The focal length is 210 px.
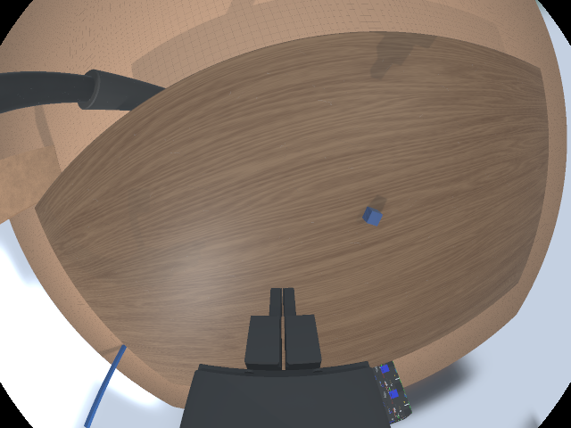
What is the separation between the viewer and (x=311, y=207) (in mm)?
358

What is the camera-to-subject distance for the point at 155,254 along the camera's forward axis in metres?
0.391

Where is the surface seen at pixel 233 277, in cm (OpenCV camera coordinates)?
(-11.1, 13.5, 41.4)

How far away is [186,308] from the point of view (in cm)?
45.4

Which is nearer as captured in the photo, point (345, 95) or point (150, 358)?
point (345, 95)

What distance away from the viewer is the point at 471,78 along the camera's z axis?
250 millimetres

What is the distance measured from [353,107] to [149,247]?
1.610ft

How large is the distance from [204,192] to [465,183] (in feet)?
1.827

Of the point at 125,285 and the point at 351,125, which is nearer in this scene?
the point at 351,125

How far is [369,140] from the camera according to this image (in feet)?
1.033

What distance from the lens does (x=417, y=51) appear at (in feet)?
0.801

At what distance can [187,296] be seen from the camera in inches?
17.21

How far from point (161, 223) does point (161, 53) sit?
1.074m

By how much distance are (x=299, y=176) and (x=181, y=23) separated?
1.204m

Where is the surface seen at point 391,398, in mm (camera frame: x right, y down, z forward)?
(768, 1338, 925)

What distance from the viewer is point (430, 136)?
1.014 feet

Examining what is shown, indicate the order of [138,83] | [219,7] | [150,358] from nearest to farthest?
[138,83] → [150,358] → [219,7]

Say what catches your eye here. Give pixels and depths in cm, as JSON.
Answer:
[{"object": "block", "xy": [372, 216], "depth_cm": 34.1}]
